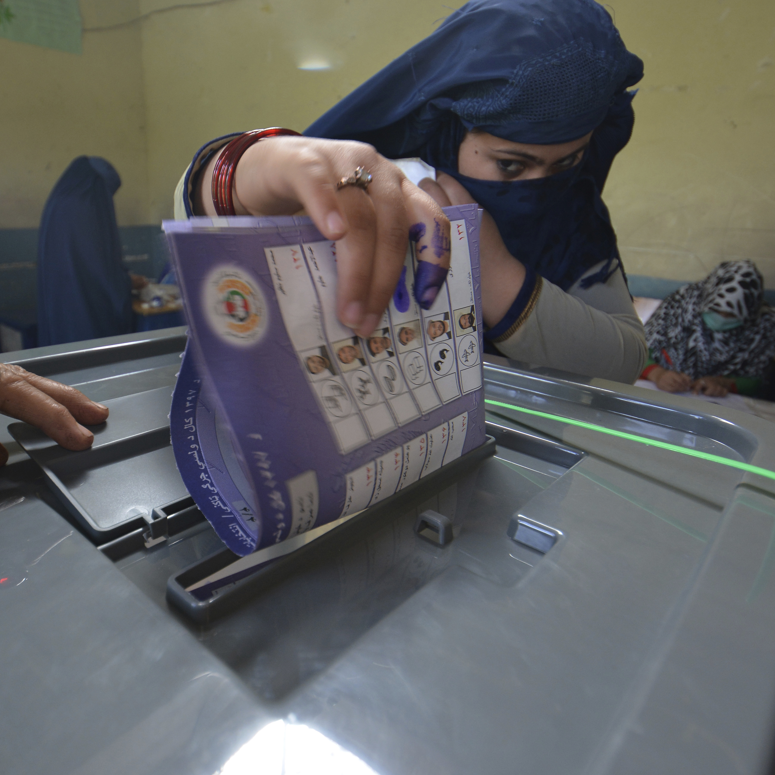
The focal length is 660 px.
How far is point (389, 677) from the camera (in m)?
0.241
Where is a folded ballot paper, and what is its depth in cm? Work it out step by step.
Pixel: (314, 378)
Edges: (172, 435), (477, 314)
Apparent size = √((477 - 172)² + (435 - 314)²) = 328 px
Actual size ≈ 15.3 cm
Distance = focal length × actual size / apparent size = 660 × 15.3 / 328 = 30.8 cm
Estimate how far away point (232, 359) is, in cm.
28.4
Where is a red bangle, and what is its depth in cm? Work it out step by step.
Pixel: (230, 166)
Edges: (214, 211), (268, 127)
Apparent size = √((268 - 214)² + (211 - 127)²) = 100 px
Actual size ≈ 6.4 cm
Distance = focal length × actual size / apparent size = 660 × 6.4 / 100 = 42.2 cm
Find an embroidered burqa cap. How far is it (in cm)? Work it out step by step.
Pixel: (512, 100)
Edges: (429, 35), (616, 242)
Apparent size = √((616 - 429)² + (242 - 35)²) = 279 px
Actual size ≈ 25.3 cm
Distance = focal length × actual size / apparent size = 660 × 25.3 / 279 = 59.8 cm
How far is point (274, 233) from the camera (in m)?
0.297
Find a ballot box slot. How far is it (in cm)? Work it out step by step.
Pixel: (358, 563)
Edges: (187, 625), (579, 458)
Apparent size = √((579 - 187)² + (625 - 458)²) = 426 px
Actual size ≈ 20.5 cm
Distance = focal length × actual size / apparent size = 660 × 20.5 / 426 = 31.8 cm
